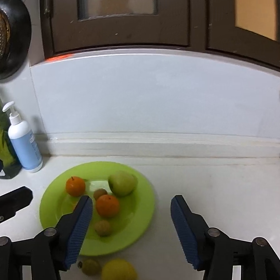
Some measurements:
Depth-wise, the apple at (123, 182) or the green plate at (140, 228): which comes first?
The green plate.
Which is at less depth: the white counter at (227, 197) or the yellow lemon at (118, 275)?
The yellow lemon.
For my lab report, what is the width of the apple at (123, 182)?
5.4 cm.
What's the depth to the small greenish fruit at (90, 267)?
20.4 cm.
